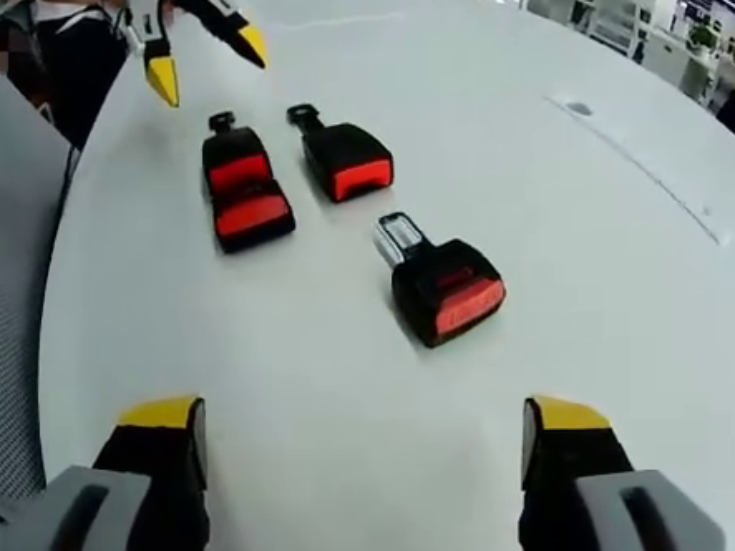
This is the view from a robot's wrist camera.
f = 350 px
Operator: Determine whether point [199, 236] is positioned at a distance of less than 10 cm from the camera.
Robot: No.
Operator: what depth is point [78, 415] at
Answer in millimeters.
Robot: 145 mm.
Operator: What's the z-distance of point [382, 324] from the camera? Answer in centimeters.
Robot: 19.4 cm.
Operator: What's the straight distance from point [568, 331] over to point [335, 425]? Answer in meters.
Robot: 0.146 m.
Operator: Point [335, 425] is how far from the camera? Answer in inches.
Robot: 6.3 in.
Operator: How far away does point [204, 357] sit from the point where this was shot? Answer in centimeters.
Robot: 17.7 cm.
